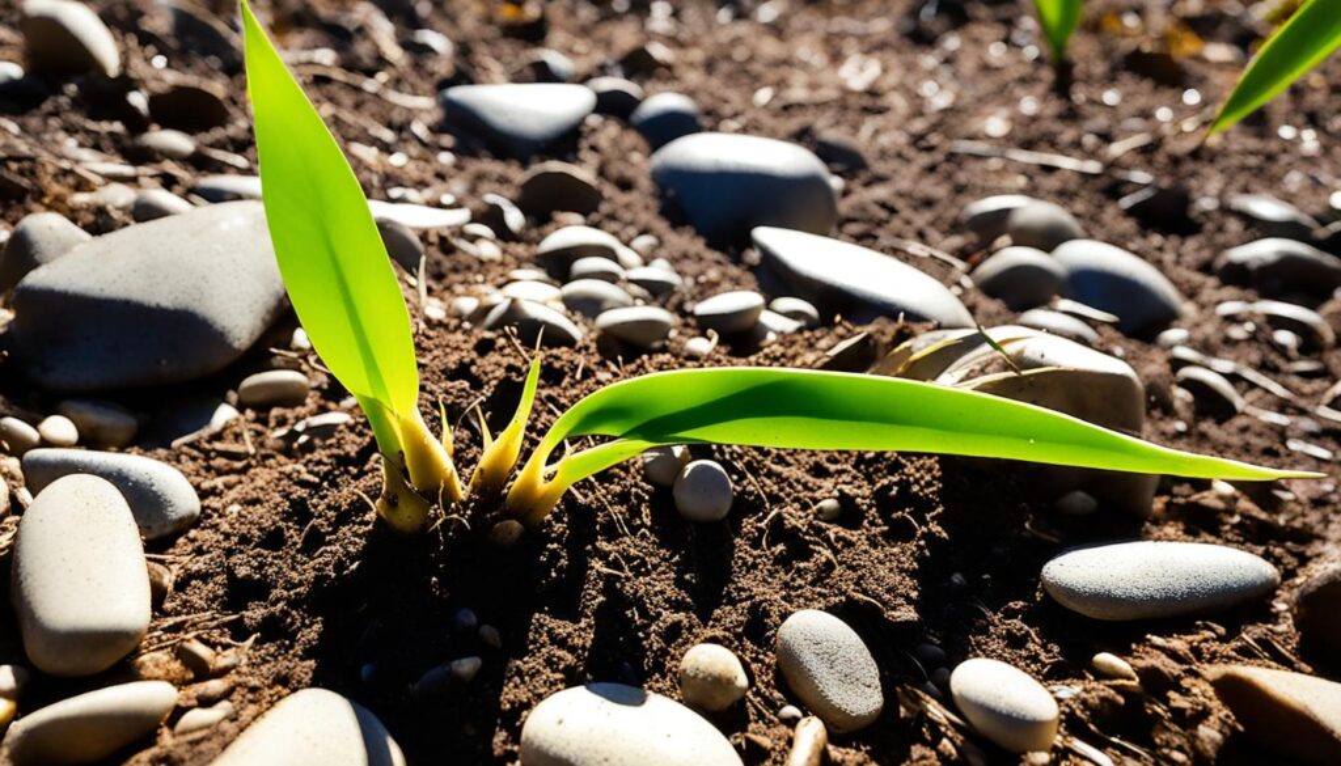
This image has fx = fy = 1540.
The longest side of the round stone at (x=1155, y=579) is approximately 62 millimetres.
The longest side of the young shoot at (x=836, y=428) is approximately 170 millimetres.
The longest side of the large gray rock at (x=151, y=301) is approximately 77 millimetres.
